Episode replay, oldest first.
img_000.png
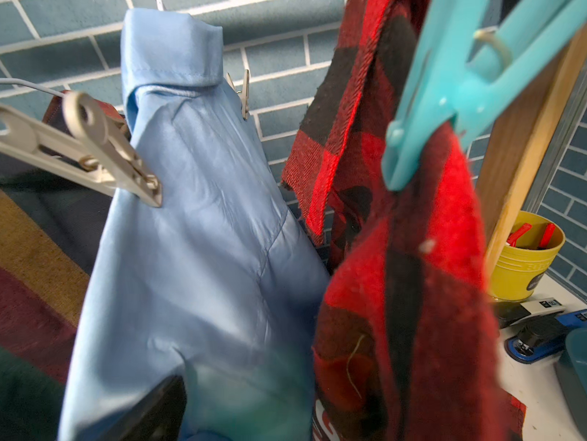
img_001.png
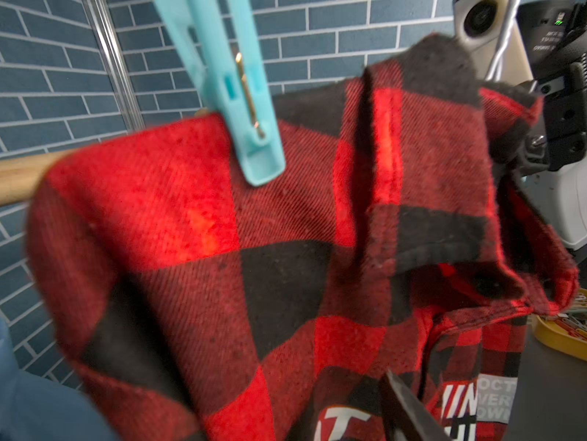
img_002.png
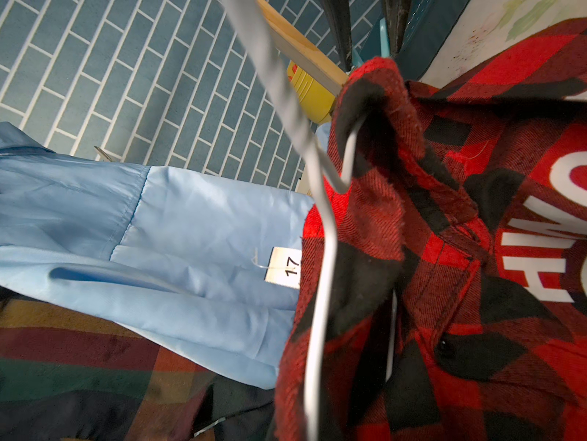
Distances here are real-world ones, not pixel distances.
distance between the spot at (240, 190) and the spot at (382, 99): 277 millimetres.
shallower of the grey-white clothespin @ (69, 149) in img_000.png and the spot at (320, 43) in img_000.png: The grey-white clothespin @ (69, 149) in img_000.png.
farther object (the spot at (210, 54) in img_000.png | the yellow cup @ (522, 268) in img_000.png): The yellow cup @ (522, 268) in img_000.png.
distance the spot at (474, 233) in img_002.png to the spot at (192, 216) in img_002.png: 277 millimetres.
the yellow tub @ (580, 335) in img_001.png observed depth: 630 millimetres.
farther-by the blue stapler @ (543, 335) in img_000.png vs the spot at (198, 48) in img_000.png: 191 millimetres.
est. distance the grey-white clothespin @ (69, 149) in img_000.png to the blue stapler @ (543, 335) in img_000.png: 590 millimetres.
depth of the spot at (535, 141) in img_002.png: 132 millimetres.
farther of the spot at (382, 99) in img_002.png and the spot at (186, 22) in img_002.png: The spot at (186, 22) in img_002.png.
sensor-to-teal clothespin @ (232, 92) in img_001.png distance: 66 millimetres.
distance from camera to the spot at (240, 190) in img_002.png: 338 millimetres.
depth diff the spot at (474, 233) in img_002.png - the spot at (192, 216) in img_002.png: -162 millimetres.
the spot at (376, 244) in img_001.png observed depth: 88 millimetres.
